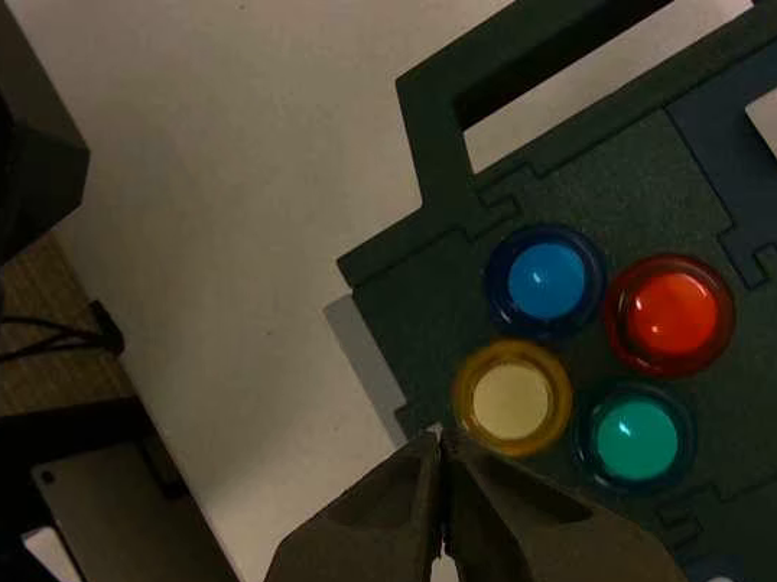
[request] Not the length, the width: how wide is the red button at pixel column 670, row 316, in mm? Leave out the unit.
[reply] 31
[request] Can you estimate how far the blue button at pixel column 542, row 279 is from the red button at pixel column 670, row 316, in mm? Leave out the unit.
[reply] 33
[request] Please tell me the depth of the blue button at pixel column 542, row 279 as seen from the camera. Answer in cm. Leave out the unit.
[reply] 16.1
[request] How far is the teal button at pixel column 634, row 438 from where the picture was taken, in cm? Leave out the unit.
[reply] 15.7
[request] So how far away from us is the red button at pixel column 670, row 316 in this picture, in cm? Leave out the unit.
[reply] 15.5
